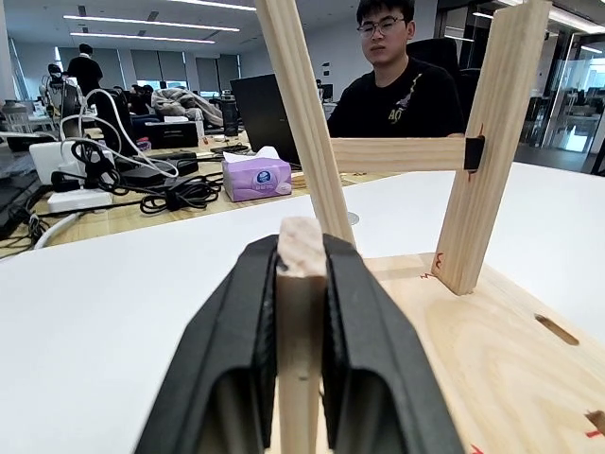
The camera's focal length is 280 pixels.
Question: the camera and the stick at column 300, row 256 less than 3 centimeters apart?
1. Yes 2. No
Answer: 2

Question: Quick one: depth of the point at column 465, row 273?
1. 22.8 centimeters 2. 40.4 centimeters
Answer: 1

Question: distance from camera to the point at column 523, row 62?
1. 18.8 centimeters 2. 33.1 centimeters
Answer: 1

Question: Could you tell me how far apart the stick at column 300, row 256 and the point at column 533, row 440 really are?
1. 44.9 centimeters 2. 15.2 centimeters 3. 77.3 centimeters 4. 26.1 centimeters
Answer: 2

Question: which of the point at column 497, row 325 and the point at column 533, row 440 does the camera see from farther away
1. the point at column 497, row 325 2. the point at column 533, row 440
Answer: 1

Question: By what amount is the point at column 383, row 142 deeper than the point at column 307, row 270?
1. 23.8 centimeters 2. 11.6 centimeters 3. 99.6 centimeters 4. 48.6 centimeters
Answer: 2

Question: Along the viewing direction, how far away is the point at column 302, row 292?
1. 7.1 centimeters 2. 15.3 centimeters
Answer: 1

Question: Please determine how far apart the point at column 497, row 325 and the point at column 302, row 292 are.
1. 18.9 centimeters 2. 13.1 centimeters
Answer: 1

